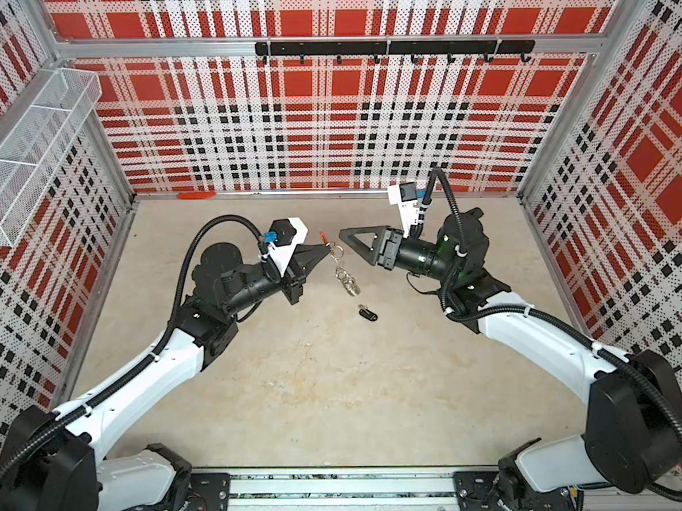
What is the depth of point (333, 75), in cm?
100.6
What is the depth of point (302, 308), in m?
0.998
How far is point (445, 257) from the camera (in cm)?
64.2
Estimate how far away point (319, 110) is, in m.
1.092
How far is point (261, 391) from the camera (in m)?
0.879
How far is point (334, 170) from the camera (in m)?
1.267
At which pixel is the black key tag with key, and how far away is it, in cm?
(365, 311), 98.9 cm
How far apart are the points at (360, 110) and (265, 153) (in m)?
0.297
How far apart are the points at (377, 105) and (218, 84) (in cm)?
40.0
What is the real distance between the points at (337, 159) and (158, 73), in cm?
52.3
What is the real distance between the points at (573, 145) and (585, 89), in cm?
15.0
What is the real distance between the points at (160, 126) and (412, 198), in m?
0.743
